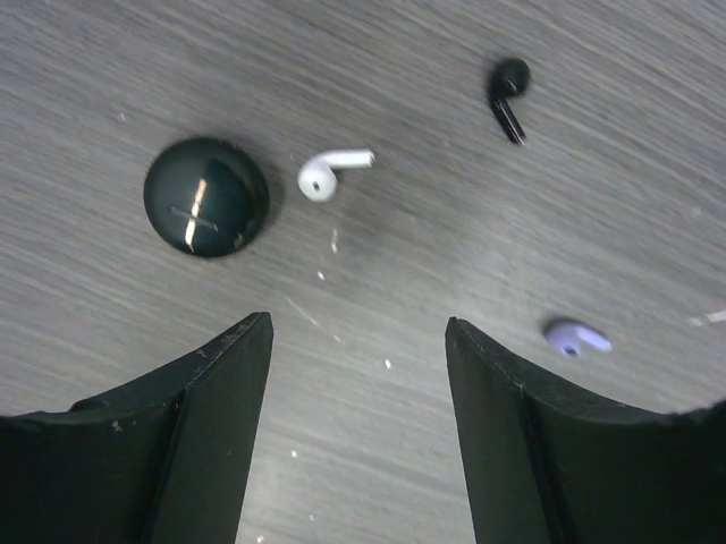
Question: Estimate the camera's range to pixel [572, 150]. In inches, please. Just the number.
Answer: 7.3

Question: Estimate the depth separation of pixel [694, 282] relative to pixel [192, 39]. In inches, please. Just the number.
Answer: 1.4

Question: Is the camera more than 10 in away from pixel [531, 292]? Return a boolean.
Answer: False

